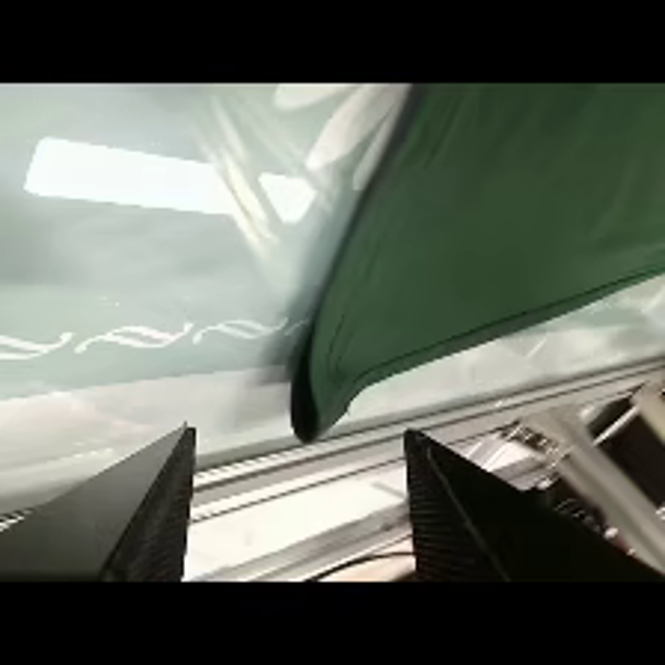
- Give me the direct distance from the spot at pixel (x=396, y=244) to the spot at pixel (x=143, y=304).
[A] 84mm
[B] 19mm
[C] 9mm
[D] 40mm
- A
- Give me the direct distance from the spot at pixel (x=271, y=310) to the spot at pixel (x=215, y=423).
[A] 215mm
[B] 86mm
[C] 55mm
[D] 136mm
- C
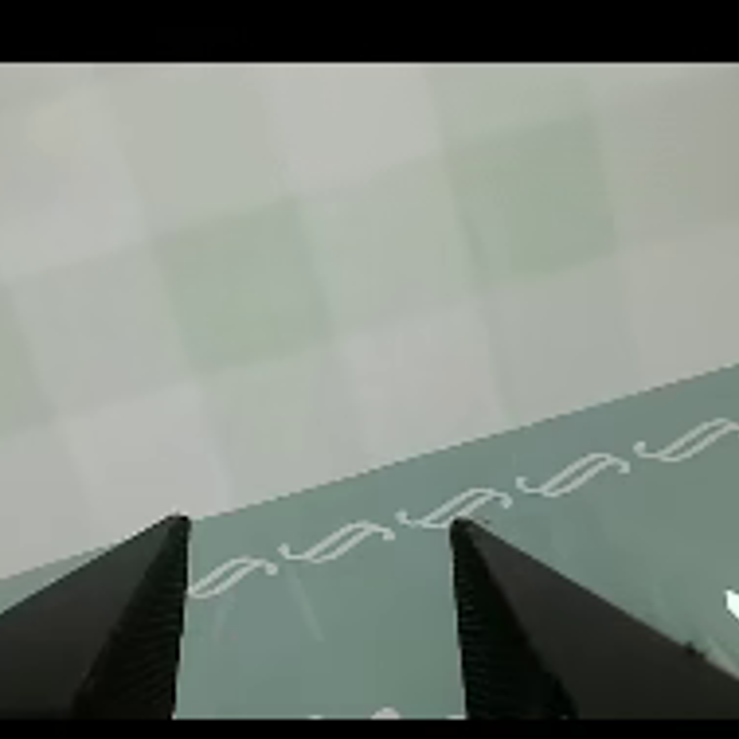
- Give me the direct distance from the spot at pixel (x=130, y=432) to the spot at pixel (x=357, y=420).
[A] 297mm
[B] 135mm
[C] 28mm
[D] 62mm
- D
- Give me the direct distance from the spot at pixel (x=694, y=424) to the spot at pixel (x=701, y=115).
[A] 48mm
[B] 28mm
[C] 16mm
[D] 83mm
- D
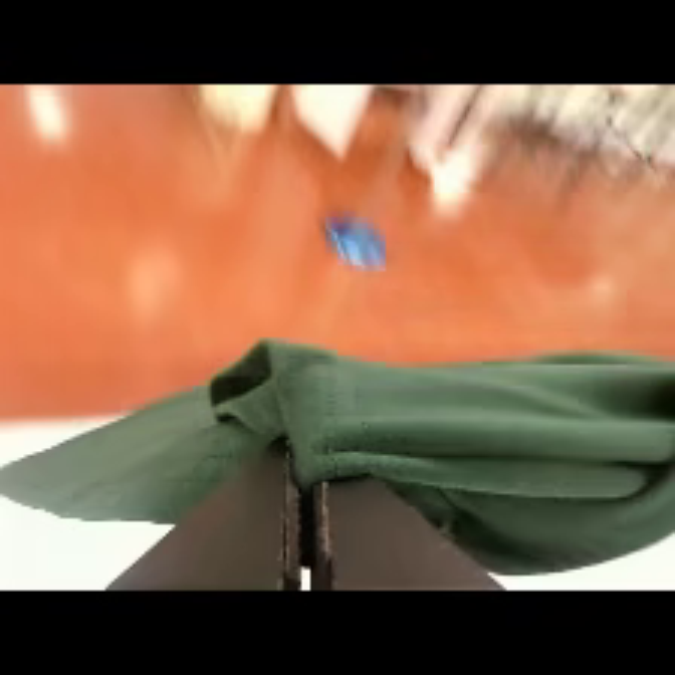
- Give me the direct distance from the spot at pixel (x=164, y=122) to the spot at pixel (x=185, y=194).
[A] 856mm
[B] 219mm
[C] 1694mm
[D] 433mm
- D
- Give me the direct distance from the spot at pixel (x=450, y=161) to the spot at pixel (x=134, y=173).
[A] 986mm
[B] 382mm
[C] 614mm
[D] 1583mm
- D
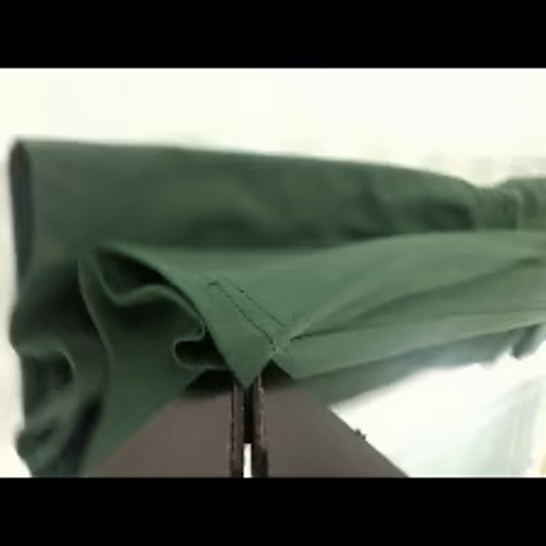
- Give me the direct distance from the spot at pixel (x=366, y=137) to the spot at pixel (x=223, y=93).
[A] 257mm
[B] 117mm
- B
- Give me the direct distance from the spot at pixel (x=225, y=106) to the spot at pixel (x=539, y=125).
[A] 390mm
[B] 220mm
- A
